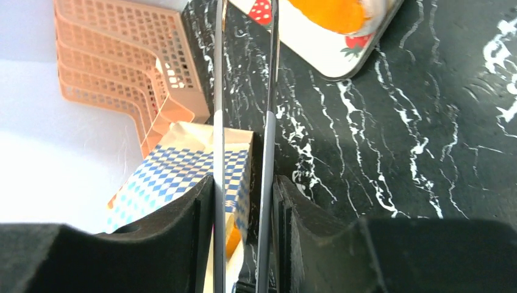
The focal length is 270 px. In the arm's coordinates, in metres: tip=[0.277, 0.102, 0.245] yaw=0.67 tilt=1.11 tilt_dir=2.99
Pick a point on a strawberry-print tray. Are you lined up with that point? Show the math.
Strawberry-print tray: pixel (336, 53)
Going straight down, the gripper lands at: (418, 144)
Offset right in the picture ≈ -0.107 m
Offset up in the picture ≈ 0.110 m
Picture right, in the arm's axes = (cos(yaw), sin(yaw)) = (cos(0.67), sin(0.67)) = (0.784, 0.621)
Picture up, in the arm's axes = (-sin(yaw), cos(yaw)) = (-0.621, 0.784)
Move = offset right × picture right + offset up × picture up = -0.107 × (0.784, 0.621) + 0.110 × (-0.621, 0.784) = (-0.152, 0.020) m
Target = tip + move = (0.277, 0.102) + (-0.152, 0.020) = (0.125, 0.122) m
Distance to move = √((-0.152)² + 0.020²) = 0.153 m
Lined up (within 0.02 m)? 0.153 ≥ 0.02, so no
